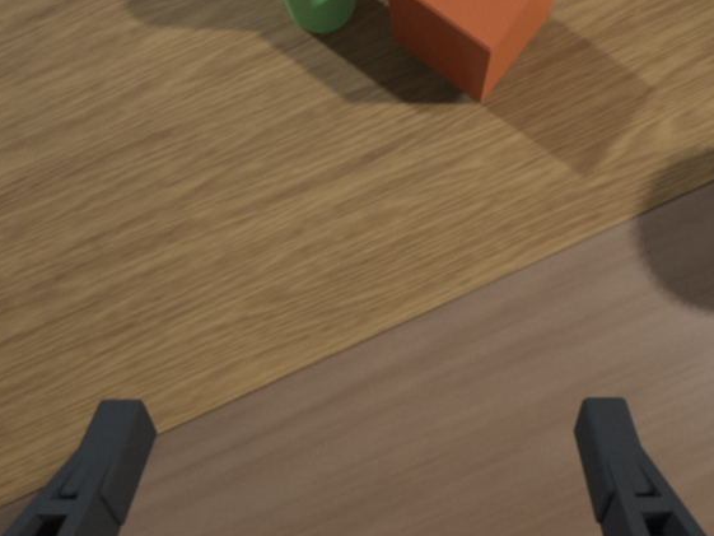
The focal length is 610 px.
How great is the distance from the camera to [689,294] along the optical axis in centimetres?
26.6

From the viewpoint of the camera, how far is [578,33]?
28.5 centimetres

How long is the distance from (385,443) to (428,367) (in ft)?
0.130

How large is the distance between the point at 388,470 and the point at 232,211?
0.140 meters

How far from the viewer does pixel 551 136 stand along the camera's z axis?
0.921ft

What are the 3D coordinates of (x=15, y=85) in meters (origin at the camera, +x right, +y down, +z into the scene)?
(-0.166, -0.089, 0.315)

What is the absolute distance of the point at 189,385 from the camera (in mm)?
287

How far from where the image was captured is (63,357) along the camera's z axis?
0.295 meters

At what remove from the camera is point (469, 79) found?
27.1 centimetres

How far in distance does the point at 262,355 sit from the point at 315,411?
3.5 cm

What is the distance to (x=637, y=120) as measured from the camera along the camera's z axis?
27.7 cm

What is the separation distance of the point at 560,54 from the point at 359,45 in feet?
0.316

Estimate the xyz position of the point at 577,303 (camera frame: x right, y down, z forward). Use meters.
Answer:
(0.101, 0.016, 0.271)

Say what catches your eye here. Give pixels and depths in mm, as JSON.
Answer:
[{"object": "block", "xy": [469, 22], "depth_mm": 238}]

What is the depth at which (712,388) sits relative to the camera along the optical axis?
0.260 metres
